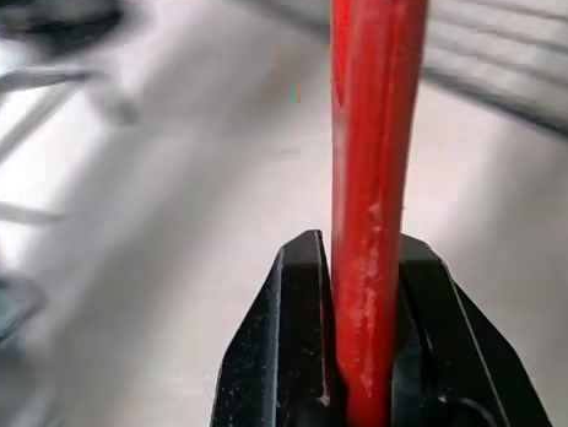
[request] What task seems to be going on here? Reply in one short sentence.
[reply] A gripper is holding a red pole.
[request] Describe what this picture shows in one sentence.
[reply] A scuffed red pole is held between two black gripper fingers above a pale, blurry floor, with blurred grey objects at the left and a ridged light surface at the upper right.
[request] is the red handle seen at 380,91 closer than 3 cm to the camera
[reply] nope
[request] Not the pixel distance, the real one: how far is point 47,345 from the red handle seen at 380,91? (in centimetres) Tell me briefly.
[reply] Approximately 31.8 cm.
[request] Please report the distance between the lens and point 380,274. (in centimetres) Tell me briefly.
[reply] Depth: 5.7 cm.
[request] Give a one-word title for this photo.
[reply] Grip
[request] Depth reading at point 407,346? (in centimetres) Tell me briefly.
[reply] Approximately 6.4 cm.
